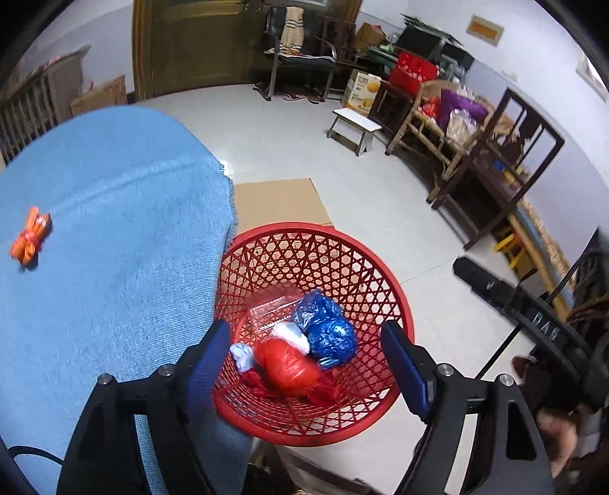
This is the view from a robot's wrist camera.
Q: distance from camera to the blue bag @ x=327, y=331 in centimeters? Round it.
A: 29 centimeters
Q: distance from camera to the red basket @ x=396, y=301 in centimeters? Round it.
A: 26 centimeters
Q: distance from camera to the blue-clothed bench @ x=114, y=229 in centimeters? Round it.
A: 17 centimeters
